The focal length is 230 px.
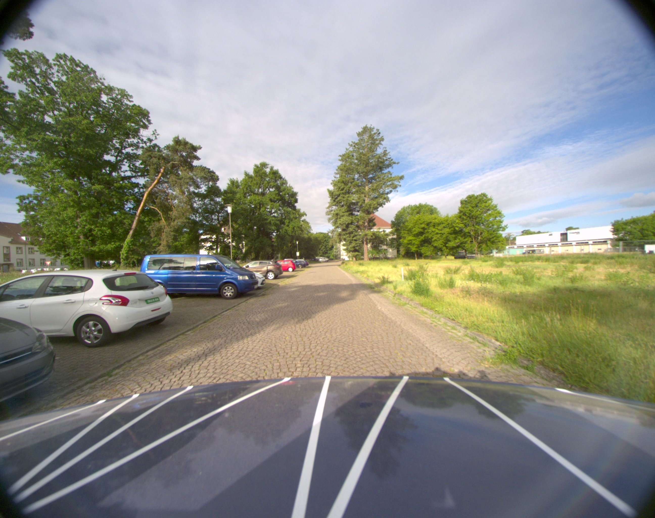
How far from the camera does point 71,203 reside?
94.1 feet

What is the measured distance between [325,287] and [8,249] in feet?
372

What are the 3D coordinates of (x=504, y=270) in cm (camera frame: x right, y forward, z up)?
(1478, 1934, -76)

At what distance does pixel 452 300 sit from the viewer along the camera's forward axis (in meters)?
7.63

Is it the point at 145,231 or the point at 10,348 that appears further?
the point at 145,231

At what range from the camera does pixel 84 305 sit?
439cm

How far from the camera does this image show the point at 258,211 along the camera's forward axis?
2381 inches

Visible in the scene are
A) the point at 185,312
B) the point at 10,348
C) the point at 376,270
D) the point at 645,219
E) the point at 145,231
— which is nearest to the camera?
the point at 10,348

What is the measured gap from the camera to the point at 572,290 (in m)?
8.32

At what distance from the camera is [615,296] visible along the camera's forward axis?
734cm

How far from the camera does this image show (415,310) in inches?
278

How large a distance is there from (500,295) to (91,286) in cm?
1186

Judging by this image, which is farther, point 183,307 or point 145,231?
point 145,231

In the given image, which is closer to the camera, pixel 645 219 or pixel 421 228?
pixel 421 228

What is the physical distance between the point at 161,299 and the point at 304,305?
4083 mm

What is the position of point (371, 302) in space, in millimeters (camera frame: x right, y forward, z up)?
(1602, 8681, -1542)

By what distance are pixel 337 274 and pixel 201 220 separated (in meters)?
35.5

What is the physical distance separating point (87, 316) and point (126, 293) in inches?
29.3

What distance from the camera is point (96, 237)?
2991cm

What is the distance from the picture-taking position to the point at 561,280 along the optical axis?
10725 mm

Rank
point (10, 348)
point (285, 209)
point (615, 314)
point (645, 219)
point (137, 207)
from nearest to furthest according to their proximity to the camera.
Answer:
point (10, 348) < point (615, 314) < point (137, 207) < point (285, 209) < point (645, 219)

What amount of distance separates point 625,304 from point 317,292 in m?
9.80

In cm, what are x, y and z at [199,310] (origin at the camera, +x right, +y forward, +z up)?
(-468, 833, -176)
